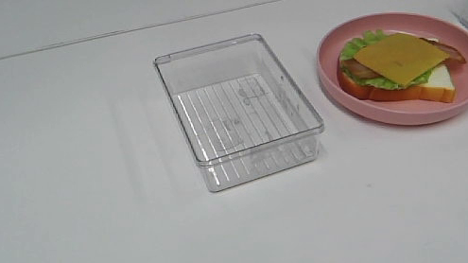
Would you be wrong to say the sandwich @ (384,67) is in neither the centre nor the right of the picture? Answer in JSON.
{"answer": "yes"}

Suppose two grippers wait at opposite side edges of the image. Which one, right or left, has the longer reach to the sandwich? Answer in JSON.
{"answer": "left"}

